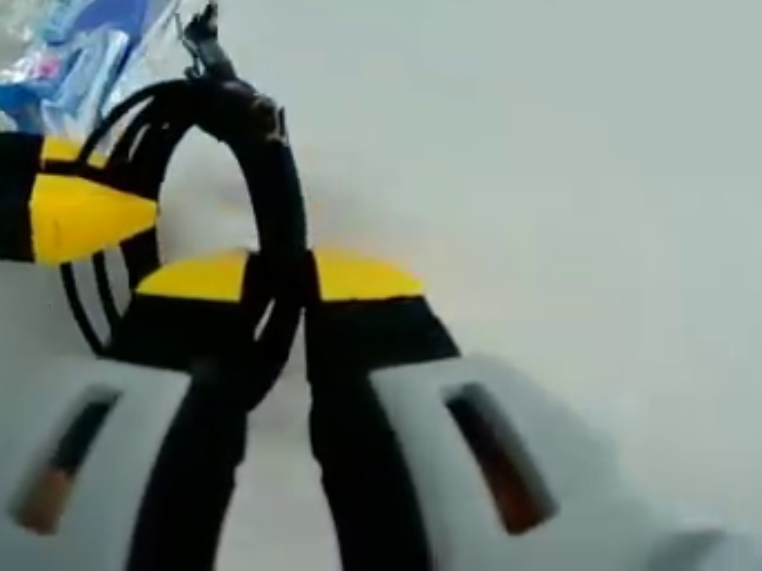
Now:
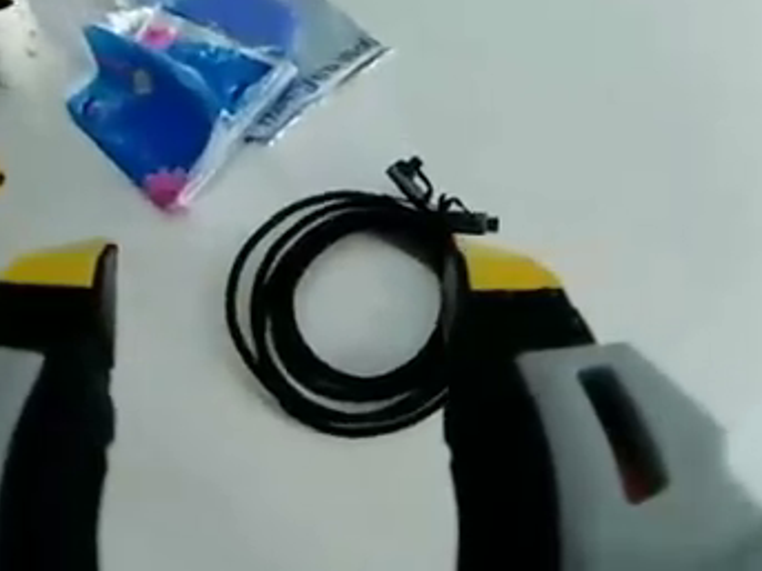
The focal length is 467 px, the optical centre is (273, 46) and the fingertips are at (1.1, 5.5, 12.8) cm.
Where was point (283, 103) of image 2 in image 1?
[121, 71]
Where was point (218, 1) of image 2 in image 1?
[91, 13]
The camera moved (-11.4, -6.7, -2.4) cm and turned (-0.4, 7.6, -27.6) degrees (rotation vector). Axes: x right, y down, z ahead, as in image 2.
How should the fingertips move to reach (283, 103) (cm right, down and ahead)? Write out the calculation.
Match in image 1: (121, 71)
Lens distortion: small
Without the rotation = (121, 71) rotated by (0.4, -7.6, 27.6) degrees = (58, -23)
Disparity in x = 58 - 283 = -225 px
Pixels from centre = 58 - 273 = -215 px
Depth = (focal length × move right - pixels from centre × move ahead) / disparity = (467 × (-11.4) - (-215) × (-2.4)) / (-225) = (-5323.8 - 516) / (-225) = -5839.8 / (-225) = 26.0 cm
Right of the camera = (x - centre x) × depth / focal length = (283 - 273) × 26.0 / 467 = 0.6 cm
Down from the camera = (y - centre y) × depth / focal length = (103 - 46) × 26.0 / 467 = 3.2 cm
Offset = (right, down, depth) - fingertips = (0.6, 3.2, 26.0) - (1.1, 5.5, 12.8) = (-0.5, -2.3, 13.2) cm
Between the fingers? no
